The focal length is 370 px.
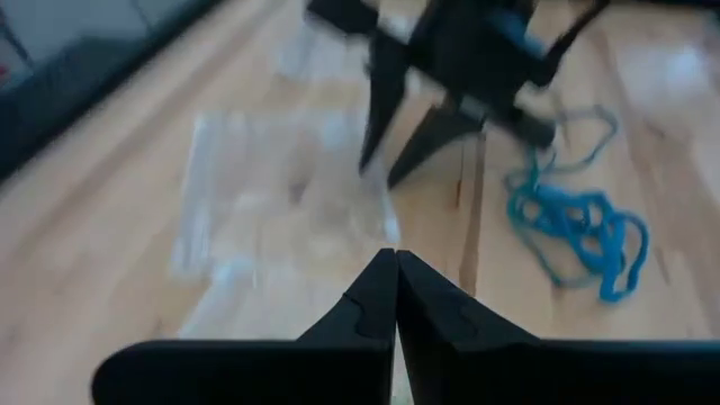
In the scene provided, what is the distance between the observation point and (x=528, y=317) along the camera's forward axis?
215 mm

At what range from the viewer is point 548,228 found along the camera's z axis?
25.4 centimetres

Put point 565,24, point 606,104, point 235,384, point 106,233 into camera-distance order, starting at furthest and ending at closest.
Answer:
1. point 565,24
2. point 606,104
3. point 106,233
4. point 235,384

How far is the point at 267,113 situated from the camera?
339mm

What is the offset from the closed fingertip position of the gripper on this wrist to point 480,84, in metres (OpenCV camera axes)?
(0.056, -0.087, 0.094)

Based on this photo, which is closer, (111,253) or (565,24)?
(111,253)

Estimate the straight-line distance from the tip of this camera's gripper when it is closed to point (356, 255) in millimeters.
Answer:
133

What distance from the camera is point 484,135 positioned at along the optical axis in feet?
1.04

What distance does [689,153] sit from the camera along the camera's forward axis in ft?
1.00

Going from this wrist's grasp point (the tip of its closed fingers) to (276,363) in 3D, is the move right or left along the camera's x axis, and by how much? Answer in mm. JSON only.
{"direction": "left", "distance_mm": 18}

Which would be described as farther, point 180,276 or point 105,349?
point 180,276

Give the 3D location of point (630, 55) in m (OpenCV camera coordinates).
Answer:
(0.302, -0.169, 0.406)

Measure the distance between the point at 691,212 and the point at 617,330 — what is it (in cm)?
12.8

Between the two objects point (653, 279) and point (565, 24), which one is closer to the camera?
point (653, 279)

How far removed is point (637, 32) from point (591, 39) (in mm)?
67

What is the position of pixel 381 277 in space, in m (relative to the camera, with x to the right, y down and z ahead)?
(0.004, 0.016, 0.084)

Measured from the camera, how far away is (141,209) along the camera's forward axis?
266 millimetres

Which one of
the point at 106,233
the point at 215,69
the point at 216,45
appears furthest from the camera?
the point at 216,45

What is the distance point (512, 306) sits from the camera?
219 mm

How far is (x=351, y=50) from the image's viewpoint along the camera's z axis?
0.41 meters

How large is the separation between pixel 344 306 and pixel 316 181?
220mm

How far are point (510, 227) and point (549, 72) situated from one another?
11.1cm

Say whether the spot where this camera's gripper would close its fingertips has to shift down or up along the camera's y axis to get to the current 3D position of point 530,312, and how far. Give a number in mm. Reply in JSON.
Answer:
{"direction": "down", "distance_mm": 45}

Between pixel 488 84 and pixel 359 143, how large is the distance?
0.13m

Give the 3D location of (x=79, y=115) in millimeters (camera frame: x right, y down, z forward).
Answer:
(-262, -84, 332)

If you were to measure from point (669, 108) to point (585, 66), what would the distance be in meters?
0.09

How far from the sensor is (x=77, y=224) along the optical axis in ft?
0.84
